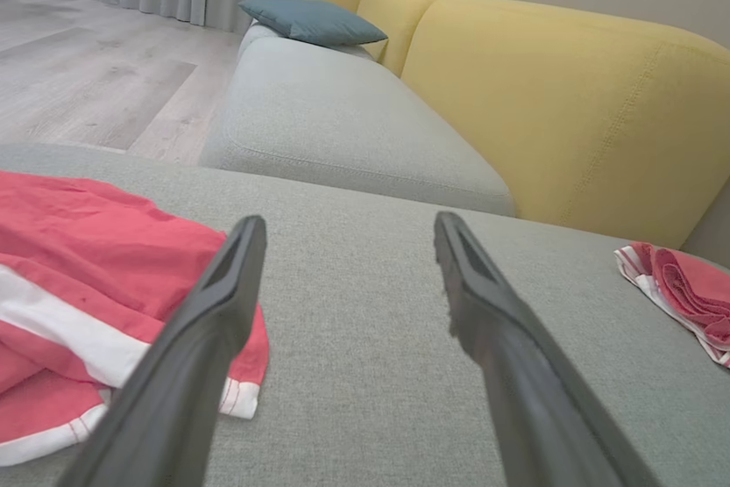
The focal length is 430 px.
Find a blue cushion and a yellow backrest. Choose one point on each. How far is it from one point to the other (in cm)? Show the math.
Blue cushion: at (318, 23), depth ≈ 168.0 cm
Yellow backrest: at (603, 103), depth ≈ 69.0 cm
Offset across the image ≈ 74.0 cm
Depth offset = 168.0 − 69.0 = 99.0 cm
Total distance = √(offset across the image² + depth offset²) = √(74.0² + 99.0²) = 123.6 cm
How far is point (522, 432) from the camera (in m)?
0.062
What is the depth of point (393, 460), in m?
0.226
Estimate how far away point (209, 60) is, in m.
2.498
